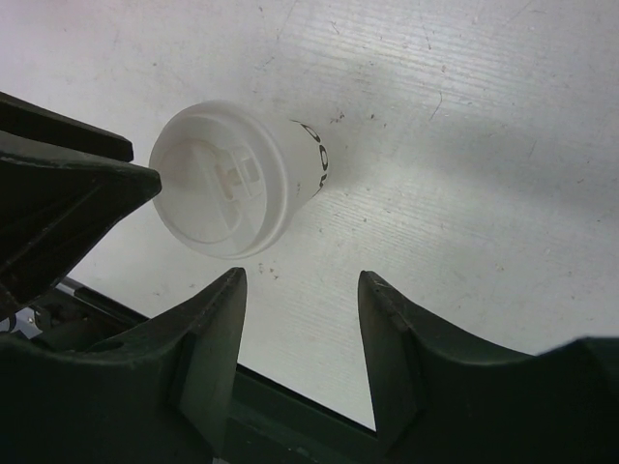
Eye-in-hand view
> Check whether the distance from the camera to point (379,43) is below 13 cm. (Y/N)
N
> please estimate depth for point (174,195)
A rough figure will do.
about 22 cm
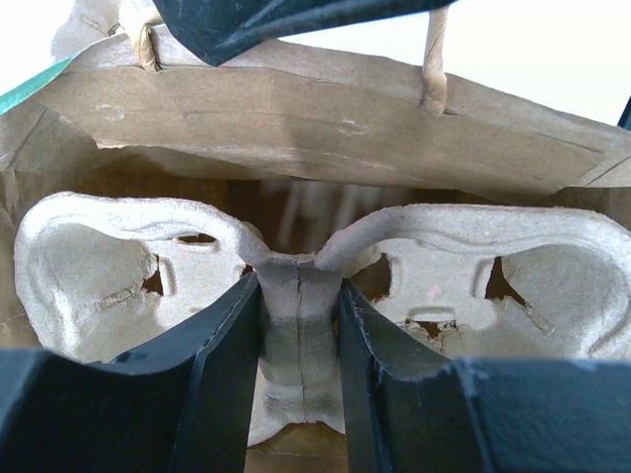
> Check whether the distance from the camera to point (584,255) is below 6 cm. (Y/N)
N
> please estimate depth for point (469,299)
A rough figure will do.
about 15 cm
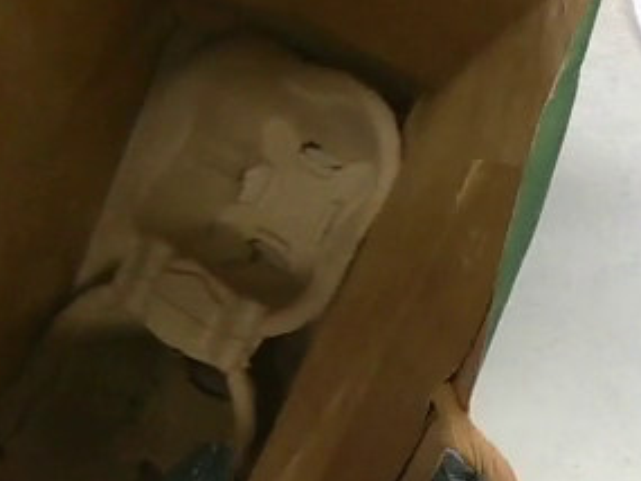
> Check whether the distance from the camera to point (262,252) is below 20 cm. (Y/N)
N
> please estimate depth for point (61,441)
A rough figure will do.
about 37 cm
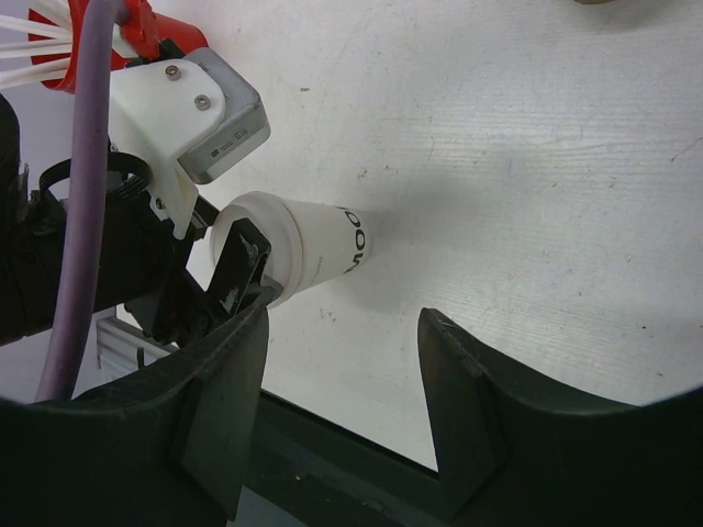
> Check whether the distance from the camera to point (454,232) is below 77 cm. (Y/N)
Y
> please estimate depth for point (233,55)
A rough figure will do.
about 49 cm
